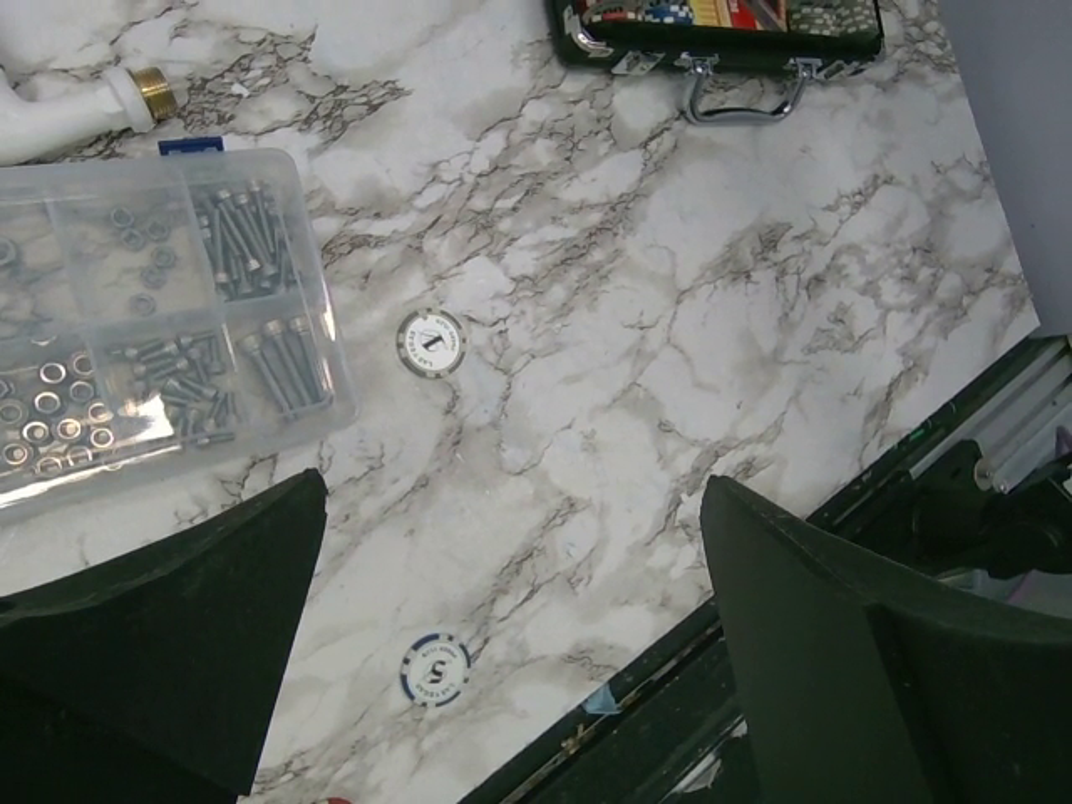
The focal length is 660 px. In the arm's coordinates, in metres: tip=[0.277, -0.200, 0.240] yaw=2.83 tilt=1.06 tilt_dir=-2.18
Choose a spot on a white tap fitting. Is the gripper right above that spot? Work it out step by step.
White tap fitting: at (121, 101)
Spot straight below the gripper: (336, 487)
Error right in the picture ≈ -0.106 m
Error up in the picture ≈ 0.172 m
Picture right, in the arm's axes = (cos(yaw), sin(yaw)) = (cos(2.83), sin(2.83)) = (-0.952, 0.307)
Picture up, in the arm's axes = (-sin(yaw), cos(yaw)) = (-0.307, -0.952)
Move = error right · picture right + error up · picture up = -0.106 · (-0.952, 0.307) + 0.172 · (-0.307, -0.952) = (0.048, -0.196) m
Target = tip + move = (0.277, -0.200) + (0.048, -0.196) = (0.325, -0.396) m
Distance to move = √(0.048² + (-0.196)²) = 0.202 m
Lined up (within 0.02 m)? 0.202 ≥ 0.02, so no
